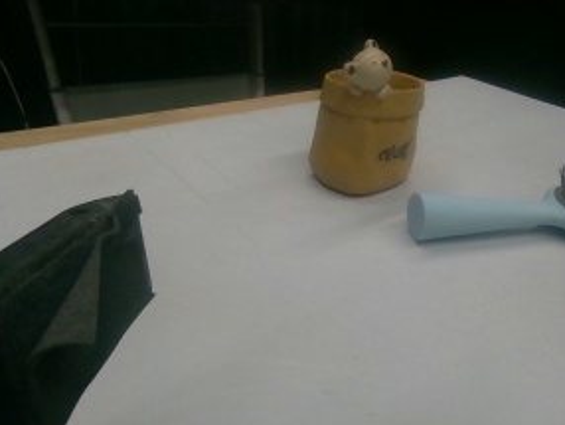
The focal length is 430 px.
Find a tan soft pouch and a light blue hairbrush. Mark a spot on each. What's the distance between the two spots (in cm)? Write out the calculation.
Tan soft pouch: pixel (366, 139), depth ≈ 30.0 cm
Light blue hairbrush: pixel (484, 212), depth ≈ 28.1 cm
Offset in the image plane ≈ 9.3 cm
Depth offset = 30.0 - 28.1 = 1.9 cm
Total distance = √(offset in the image plane² + depth offset²) = √(9.3² + 1.9²) = 9.5 cm
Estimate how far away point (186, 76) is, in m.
1.656
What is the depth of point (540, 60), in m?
0.758
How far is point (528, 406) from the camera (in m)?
0.181
